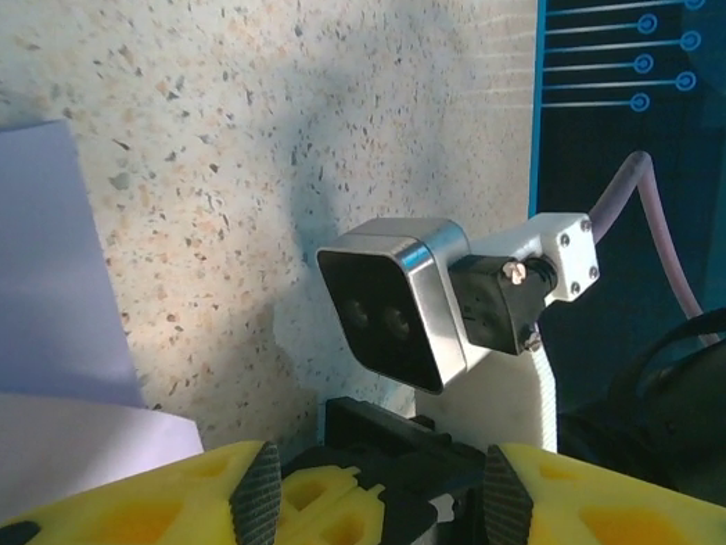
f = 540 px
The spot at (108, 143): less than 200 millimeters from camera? yes
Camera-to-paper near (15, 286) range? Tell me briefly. 93 millimeters.
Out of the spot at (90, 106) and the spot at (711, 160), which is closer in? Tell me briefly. The spot at (90, 106) sits closer.
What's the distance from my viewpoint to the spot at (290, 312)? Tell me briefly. 168 millimeters from the camera.
